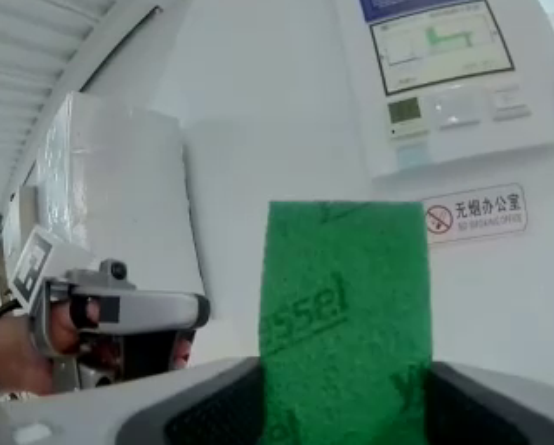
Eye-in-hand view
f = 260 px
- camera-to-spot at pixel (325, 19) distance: 655 mm
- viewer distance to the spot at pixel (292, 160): 723 mm
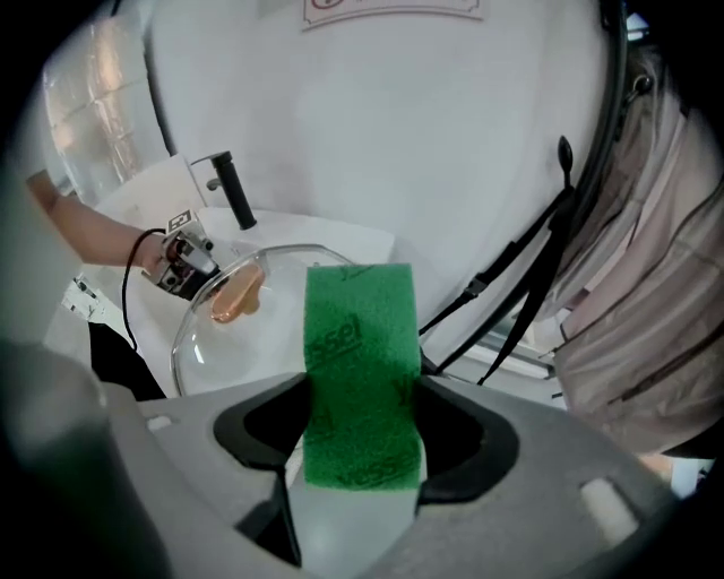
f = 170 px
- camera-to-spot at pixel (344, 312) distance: 106 mm
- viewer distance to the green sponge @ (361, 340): 102 mm
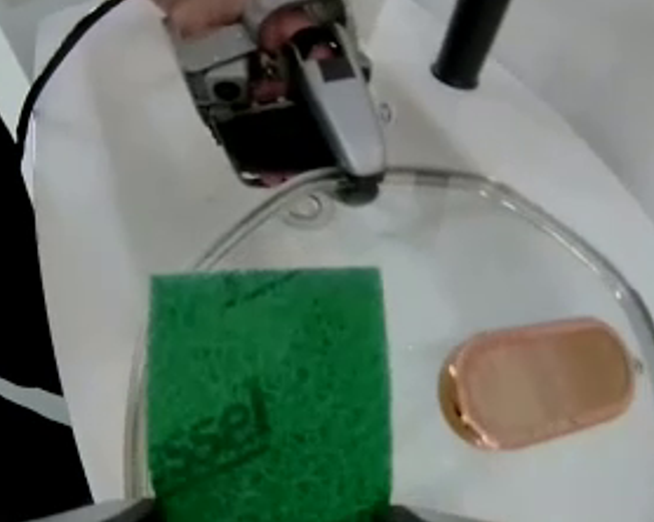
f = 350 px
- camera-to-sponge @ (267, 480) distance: 86 mm
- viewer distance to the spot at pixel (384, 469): 92 mm
